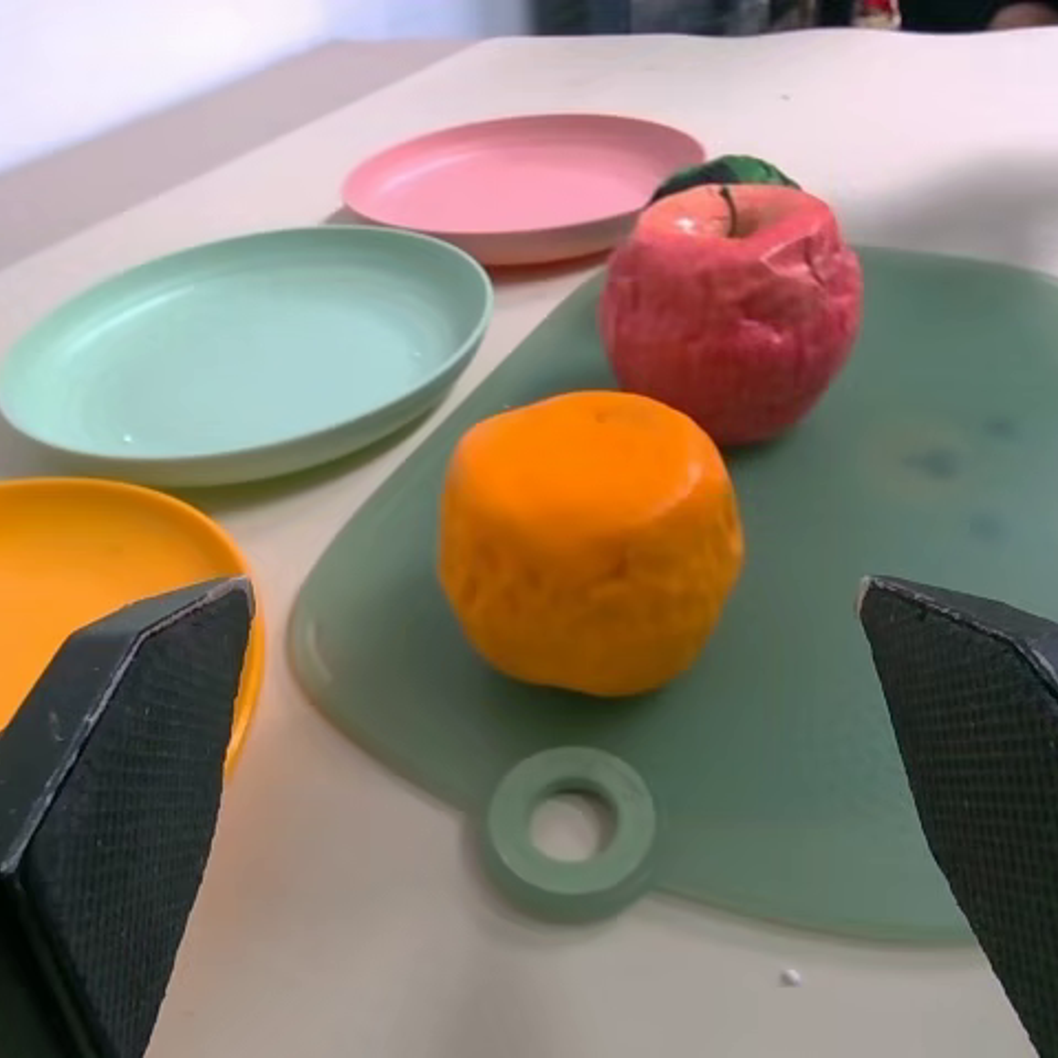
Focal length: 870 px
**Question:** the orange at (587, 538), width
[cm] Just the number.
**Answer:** 6.7

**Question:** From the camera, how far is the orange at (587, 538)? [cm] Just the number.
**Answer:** 17.3

